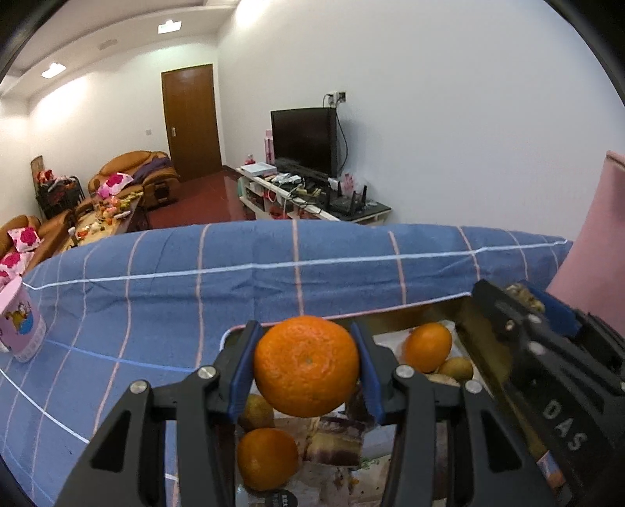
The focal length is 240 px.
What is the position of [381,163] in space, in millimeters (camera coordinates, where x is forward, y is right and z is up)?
(1203, 424, 580)

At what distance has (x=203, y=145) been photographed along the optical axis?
11.634 feet

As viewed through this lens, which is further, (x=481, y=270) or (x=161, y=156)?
(x=161, y=156)

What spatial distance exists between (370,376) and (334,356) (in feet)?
0.053

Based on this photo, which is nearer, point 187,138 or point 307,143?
point 307,143

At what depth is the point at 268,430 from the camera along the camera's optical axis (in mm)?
109

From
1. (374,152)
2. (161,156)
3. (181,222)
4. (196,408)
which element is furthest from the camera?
(161,156)

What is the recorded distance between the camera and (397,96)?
2.991ft

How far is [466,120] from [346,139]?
0.810 meters

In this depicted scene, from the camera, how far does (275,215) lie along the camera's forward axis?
180.9 centimetres

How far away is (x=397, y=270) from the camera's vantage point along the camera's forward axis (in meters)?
0.199

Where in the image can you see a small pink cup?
(20, 324)

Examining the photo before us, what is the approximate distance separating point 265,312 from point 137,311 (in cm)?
13.8

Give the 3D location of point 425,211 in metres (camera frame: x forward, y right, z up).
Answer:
(1.080, 0.606, 0.277)

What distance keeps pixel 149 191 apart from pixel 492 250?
3299 mm

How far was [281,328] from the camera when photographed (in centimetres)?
9.9

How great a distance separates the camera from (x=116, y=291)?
0.200 m

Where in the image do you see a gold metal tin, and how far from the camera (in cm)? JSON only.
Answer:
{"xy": [465, 308], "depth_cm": 17.2}

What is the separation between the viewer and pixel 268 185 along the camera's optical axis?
163.1 centimetres
